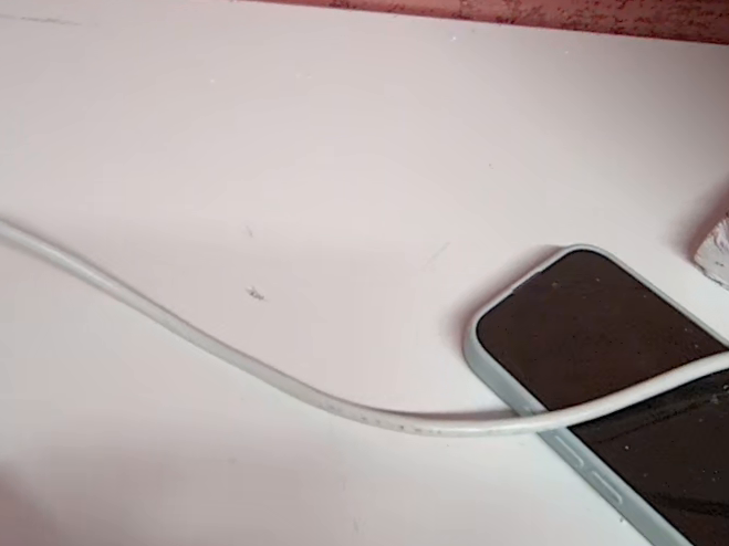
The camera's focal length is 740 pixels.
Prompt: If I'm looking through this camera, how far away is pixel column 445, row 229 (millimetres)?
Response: ~303mm

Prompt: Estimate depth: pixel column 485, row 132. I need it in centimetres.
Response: ~35.0cm

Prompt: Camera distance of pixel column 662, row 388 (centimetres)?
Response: ~25.0cm

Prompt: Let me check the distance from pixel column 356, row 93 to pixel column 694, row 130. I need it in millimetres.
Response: ~162mm

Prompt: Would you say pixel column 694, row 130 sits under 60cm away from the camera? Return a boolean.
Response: true

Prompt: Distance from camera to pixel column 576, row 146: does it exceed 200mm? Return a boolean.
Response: true

